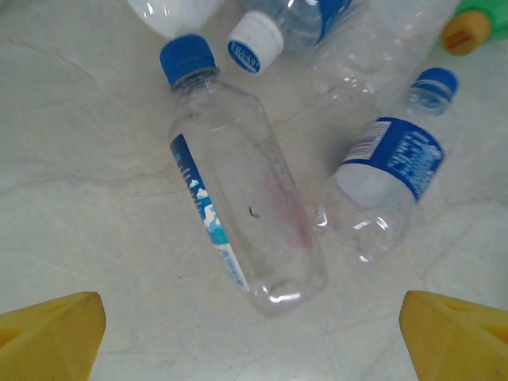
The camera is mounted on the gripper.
In this shot, the vertical image direction of the blue-labelled bottle near [385, 182] with respect to the blue cap near [188, 57] is down.
To place the blue-labelled bottle near [385, 182] at the blue cap near [188, 57], the robot would have to move it horizontally to the left in the image.
